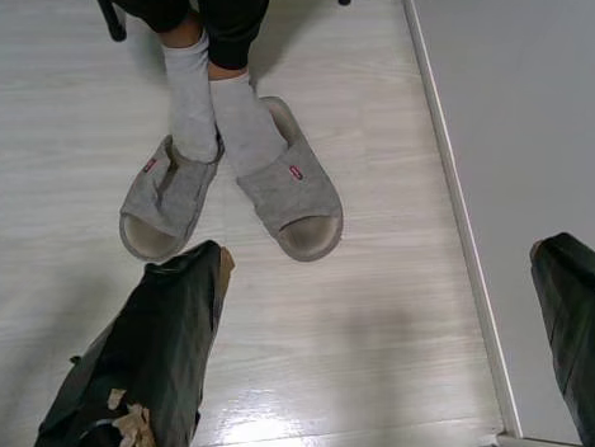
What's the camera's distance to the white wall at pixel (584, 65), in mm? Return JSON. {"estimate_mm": 405}
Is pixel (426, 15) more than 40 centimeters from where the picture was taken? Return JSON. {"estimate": true}
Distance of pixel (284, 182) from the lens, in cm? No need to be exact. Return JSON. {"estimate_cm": 73}
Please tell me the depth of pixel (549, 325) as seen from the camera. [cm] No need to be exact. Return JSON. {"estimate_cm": 10}
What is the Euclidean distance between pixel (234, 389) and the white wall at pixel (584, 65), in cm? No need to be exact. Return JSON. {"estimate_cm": 54}
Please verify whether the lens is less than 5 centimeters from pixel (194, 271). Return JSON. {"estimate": false}
